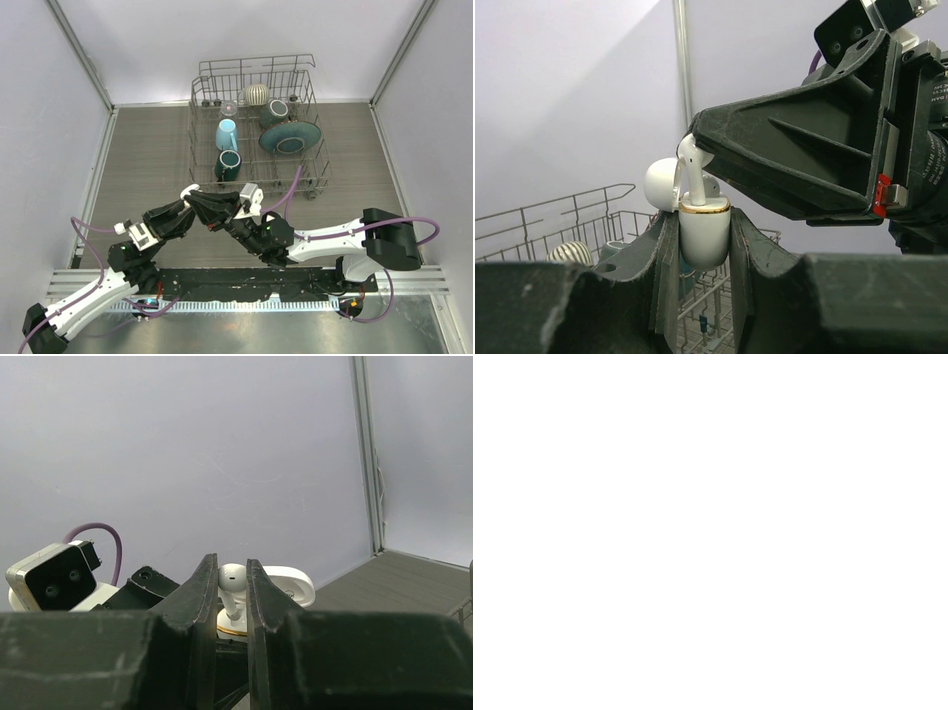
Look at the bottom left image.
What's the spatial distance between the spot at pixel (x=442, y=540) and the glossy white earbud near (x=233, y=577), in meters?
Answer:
0.766 m
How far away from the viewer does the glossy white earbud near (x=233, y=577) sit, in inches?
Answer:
5.9 in
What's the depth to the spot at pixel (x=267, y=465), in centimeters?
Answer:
68.4 cm
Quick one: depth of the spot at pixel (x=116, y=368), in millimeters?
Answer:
515 mm
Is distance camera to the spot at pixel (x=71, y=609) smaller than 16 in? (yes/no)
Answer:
Yes
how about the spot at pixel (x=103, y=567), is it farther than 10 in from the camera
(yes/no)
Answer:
Yes
